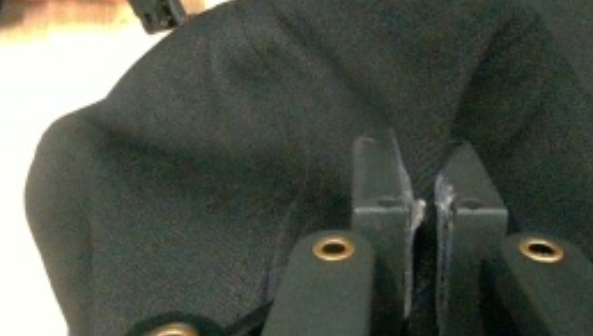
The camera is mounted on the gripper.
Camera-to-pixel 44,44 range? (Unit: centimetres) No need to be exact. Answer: The camera is 47 cm from pixel 44,44.
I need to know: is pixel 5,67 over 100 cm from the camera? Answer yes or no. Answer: No
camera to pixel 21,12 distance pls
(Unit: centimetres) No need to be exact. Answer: Looks like 47 cm.
